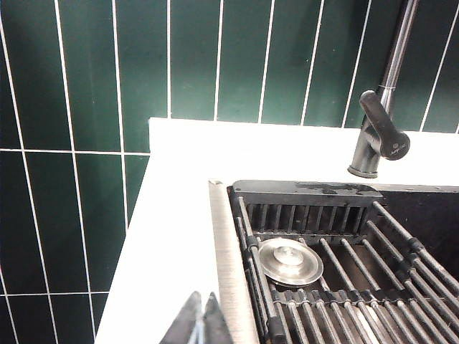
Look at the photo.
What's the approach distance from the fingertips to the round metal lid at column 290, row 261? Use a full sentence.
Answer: Ignoring sideways offset, the round metal lid at column 290, row 261 is ahead of the fingertips along the gripper's axis by 9.0 inches.
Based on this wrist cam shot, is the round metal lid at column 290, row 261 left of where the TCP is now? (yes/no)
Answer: No.
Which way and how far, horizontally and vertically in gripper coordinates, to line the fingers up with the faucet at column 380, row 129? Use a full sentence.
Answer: Move the gripper 8.0 inches to the right and 3.3 inches down.
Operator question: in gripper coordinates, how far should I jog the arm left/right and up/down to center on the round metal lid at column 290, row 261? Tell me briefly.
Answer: Move 2.9 inches to the right and 8.1 inches down.
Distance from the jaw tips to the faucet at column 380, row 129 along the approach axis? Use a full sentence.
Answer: Along where the gripper points, the separation between its tips and the faucet at column 380, row 129 is 13.9 inches.
